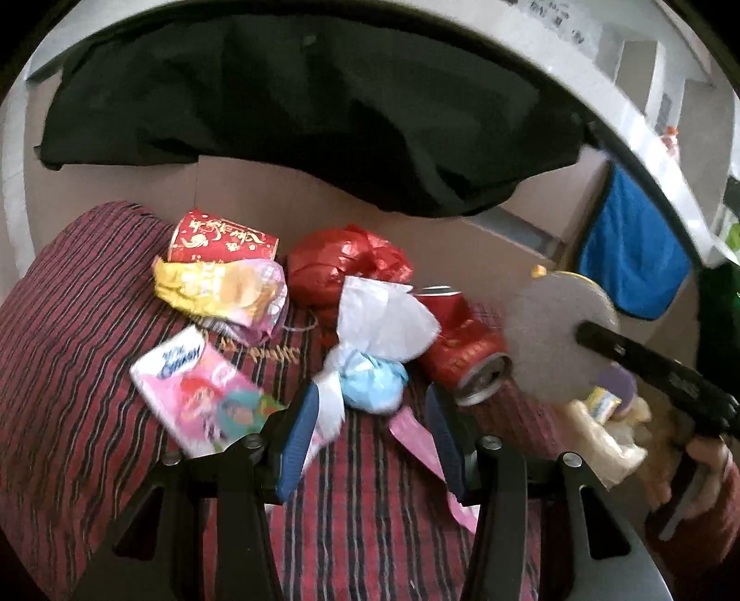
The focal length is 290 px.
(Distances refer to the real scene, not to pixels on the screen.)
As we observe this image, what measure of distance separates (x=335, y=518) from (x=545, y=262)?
1.140ft

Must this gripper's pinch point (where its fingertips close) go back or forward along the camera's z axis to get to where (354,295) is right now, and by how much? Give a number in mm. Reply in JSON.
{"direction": "forward", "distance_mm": 55}

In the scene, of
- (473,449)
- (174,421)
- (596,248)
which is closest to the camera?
(473,449)

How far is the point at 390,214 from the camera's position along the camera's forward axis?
0.908 ft

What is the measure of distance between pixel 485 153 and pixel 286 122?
0.552 ft

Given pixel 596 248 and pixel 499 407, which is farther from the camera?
pixel 596 248

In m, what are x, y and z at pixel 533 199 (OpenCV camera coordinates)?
(0.178, -0.125, 0.258)

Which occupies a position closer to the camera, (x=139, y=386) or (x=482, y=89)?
(x=139, y=386)

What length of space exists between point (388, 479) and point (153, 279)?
0.254 metres

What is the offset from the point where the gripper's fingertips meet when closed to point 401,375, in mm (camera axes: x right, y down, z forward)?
(20, 6, 51)

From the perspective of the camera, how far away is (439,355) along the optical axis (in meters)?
0.196

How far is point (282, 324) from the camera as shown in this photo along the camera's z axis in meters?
0.221

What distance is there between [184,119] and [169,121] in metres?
0.017

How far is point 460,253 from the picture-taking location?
0.995 feet

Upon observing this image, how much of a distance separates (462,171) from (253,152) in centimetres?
19.4

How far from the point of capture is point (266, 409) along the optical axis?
0.134 metres

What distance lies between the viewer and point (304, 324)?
9.01 inches

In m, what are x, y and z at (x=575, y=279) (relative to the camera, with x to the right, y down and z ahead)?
(0.159, -0.026, 0.179)

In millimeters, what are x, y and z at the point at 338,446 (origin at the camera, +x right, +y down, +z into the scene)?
(-20, 80, 157)

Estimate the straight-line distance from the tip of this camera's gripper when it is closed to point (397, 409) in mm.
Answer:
72

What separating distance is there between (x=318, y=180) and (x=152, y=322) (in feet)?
0.651

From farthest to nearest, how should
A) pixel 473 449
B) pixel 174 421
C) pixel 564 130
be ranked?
1. pixel 564 130
2. pixel 174 421
3. pixel 473 449

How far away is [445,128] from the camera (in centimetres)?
18.8

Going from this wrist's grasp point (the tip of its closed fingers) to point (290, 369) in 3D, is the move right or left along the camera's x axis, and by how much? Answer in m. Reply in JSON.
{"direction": "left", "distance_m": 0.057}

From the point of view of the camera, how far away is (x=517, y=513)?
44 mm

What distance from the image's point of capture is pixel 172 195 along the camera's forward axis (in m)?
0.250

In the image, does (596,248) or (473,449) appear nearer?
(473,449)
